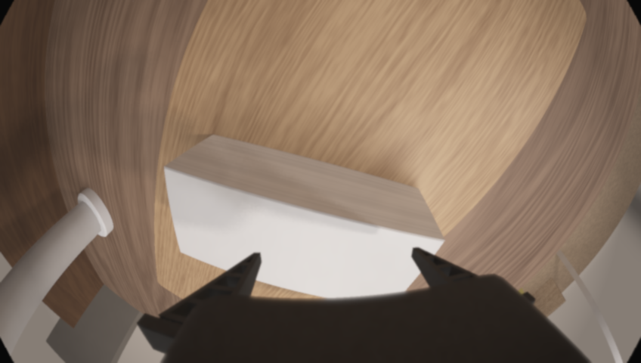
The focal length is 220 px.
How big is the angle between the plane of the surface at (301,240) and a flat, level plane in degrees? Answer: 0
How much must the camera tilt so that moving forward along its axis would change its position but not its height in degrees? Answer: 61
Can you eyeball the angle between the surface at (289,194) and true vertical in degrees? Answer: 0
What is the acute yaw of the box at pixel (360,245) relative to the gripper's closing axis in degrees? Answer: 14
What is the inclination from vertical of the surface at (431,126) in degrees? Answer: 90
